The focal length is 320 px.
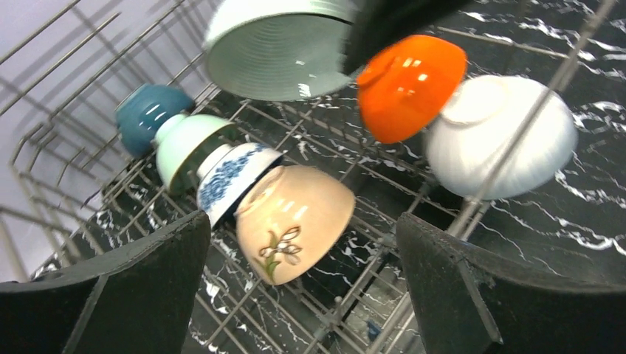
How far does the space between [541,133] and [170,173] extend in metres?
0.356

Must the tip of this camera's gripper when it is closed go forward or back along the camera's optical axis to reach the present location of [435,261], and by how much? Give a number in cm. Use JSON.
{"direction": "back", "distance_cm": 4.5}

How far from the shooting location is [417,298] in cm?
12.1

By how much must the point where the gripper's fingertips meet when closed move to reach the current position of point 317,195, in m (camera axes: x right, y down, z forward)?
(0.011, -0.005, 0.115)

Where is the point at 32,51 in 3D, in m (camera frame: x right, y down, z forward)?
(-0.328, -0.154, 0.376)

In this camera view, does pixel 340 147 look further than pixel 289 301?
Yes

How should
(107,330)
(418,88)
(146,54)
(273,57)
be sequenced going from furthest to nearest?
1. (146,54)
2. (418,88)
3. (273,57)
4. (107,330)

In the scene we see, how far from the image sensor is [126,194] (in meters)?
0.503

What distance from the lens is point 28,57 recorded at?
0.376 m

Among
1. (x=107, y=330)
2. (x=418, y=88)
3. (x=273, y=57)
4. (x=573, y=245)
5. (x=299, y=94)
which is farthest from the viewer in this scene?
(x=573, y=245)

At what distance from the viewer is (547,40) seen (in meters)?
0.449

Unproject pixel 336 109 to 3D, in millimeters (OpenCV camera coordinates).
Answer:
(45, -107, 484)

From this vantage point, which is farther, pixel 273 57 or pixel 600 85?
pixel 600 85

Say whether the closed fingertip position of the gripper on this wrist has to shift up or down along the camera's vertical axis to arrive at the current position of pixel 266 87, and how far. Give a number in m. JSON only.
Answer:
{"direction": "up", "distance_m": 0.086}

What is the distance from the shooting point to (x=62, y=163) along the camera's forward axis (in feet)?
1.492

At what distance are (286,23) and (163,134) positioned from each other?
0.250 meters

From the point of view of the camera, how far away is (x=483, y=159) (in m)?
0.251

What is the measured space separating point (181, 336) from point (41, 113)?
0.445 m

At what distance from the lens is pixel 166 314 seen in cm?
10.4

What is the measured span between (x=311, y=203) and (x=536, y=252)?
247 millimetres

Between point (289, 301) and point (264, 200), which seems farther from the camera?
point (289, 301)

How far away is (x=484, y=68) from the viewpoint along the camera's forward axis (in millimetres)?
451

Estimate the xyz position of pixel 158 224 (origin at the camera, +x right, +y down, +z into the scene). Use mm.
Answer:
(-216, 64, 460)

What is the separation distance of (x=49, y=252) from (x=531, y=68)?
2.482 feet

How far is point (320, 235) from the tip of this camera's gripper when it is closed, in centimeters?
10.4

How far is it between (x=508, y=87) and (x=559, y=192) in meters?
0.172

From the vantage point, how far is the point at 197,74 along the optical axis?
54.7 cm
